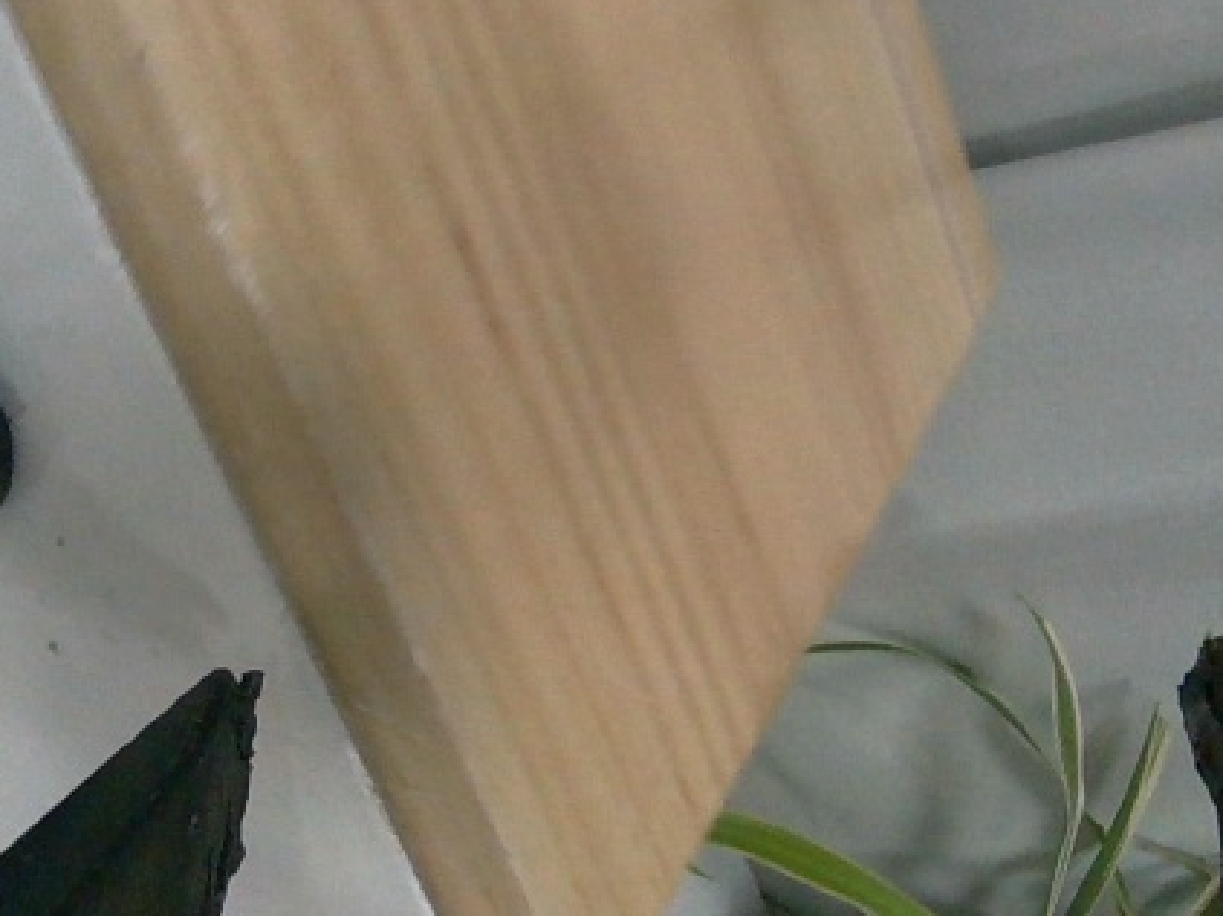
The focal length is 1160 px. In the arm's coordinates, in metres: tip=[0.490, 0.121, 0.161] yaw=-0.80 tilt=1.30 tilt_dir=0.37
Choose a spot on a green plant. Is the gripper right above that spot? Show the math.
Green plant: at (1111, 853)
Where the gripper would land: (527, 710)
Offset right in the picture ~ 0.373 m
Offset up in the picture ~ 0.054 m (measured parallel to the ground, though from here the point appears below the landing spot)
Picture right, in the arm's axes = (cos(yaw), sin(yaw)) = (cos(-0.80), sin(-0.80)) = (0.697, -0.717)
Picture up, in the arm's axes = (-sin(yaw), cos(yaw)) = (0.717, 0.697)
Move = offset right * picture right + offset up * picture up = 0.373 * (0.697, -0.717) + 0.054 * (0.717, 0.697) = (0.299, -0.230) m
New position = tip + move = (0.490, 0.121) + (0.299, -0.230) = (0.789, -0.109) m
Length of the move = sqrt(0.299**2 + (-0.230)**2) = 0.377 m
Lined up (within 0.02 m)? 0.377 >= 0.02, so no
